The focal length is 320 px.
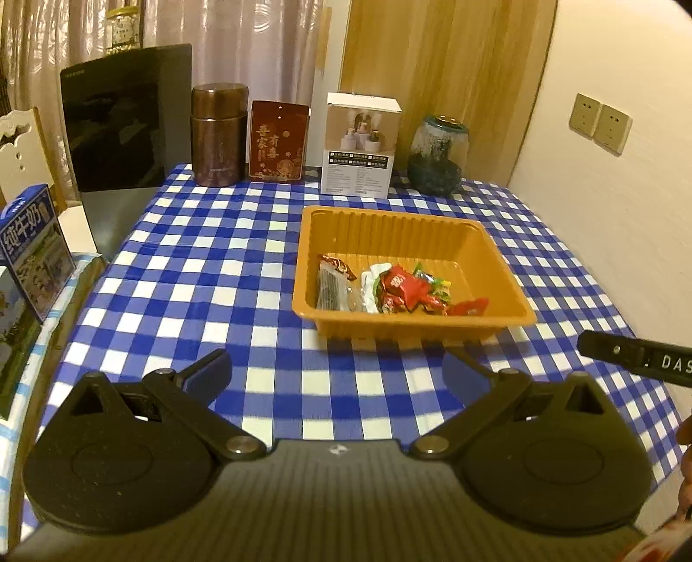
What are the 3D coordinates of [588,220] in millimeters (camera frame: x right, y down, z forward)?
(537, -113, 532)

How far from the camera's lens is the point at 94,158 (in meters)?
0.66

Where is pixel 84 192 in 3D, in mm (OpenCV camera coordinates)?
(-743, -238, 713)

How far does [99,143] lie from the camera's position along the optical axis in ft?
2.09

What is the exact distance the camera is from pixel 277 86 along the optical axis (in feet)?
4.21

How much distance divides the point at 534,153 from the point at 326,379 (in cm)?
76.6

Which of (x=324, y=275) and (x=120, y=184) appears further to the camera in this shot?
(x=120, y=184)

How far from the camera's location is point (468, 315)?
339 millimetres

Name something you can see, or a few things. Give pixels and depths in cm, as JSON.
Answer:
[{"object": "blue-and-white checked tablecloth", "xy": [208, 277], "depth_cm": 39.8}, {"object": "orange tray", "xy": [510, 298], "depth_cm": 35.9}]

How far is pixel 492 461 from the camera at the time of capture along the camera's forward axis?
5.0 centimetres

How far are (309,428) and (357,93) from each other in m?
0.63

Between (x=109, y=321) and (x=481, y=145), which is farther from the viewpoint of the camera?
(x=481, y=145)

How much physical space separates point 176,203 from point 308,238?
0.989 ft

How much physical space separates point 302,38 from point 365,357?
1404mm

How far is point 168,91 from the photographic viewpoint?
2.098ft

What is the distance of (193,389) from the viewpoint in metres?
0.09

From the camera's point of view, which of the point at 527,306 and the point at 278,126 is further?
the point at 278,126

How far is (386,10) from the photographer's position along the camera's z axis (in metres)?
0.49
